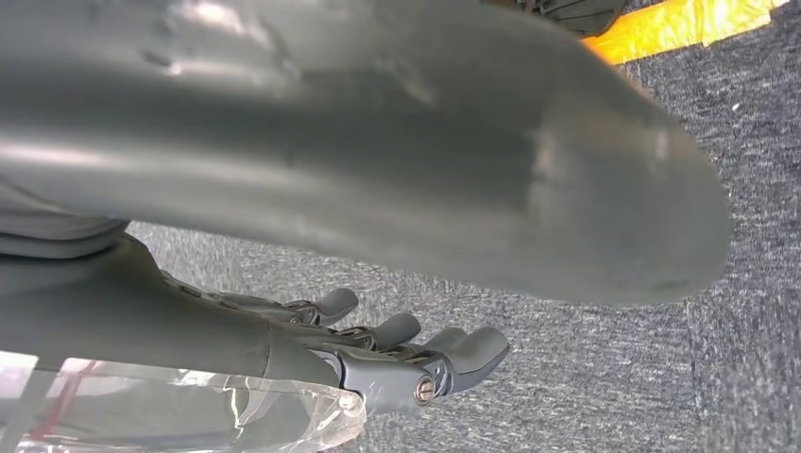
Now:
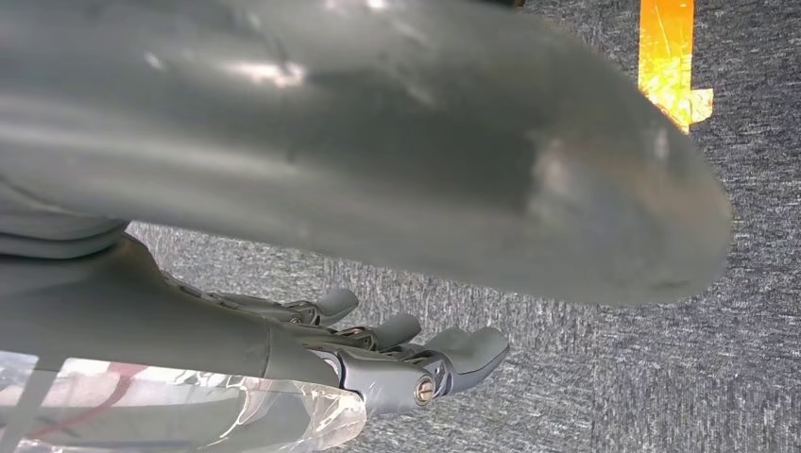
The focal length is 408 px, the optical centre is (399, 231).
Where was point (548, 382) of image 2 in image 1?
[634, 327]
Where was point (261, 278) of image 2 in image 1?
[323, 265]
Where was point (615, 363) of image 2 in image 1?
[710, 297]
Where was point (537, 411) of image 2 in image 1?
[627, 359]
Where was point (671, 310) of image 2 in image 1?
[772, 230]
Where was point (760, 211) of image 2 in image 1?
out of view
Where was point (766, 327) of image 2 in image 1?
out of view
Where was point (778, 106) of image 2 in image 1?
out of view
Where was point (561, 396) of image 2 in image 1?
[651, 340]
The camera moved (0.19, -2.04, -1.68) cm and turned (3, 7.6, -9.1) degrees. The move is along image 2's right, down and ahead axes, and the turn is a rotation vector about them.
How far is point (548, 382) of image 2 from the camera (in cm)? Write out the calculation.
Match in image 1: (634, 327)
Lens distortion: small
With the camera's turn undone = (634, 327) rotated by (-3, -7.6, 9.1) degrees = (551, 374)
Parallax in y = 374 - 382 = -8 px, too small to triangulate
Estimated depth ≈ 69.2 cm
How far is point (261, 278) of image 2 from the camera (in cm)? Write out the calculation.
Match in image 1: (323, 265)
Lens distortion: small
With the camera's turn undone = (323, 265) rotated by (-3, -7.6, 9.1) degrees = (258, 271)
Parallax in y = 271 - 278 = -7 px, too small to triangulate
Estimated depth ≈ 104.8 cm
